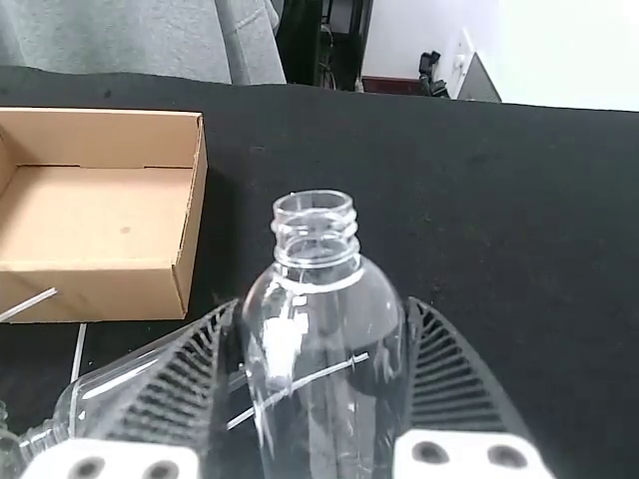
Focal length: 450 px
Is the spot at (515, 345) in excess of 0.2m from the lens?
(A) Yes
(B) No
(A) Yes
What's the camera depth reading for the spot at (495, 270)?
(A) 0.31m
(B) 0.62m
(A) 0.31m
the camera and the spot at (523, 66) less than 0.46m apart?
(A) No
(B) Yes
(A) No
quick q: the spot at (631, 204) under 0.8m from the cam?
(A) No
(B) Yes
(B) Yes
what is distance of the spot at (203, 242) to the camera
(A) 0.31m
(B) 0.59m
(A) 0.31m
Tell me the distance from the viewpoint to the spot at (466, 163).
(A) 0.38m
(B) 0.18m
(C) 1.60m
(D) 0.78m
(A) 0.38m
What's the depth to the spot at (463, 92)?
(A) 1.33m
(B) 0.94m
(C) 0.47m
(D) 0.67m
(A) 1.33m
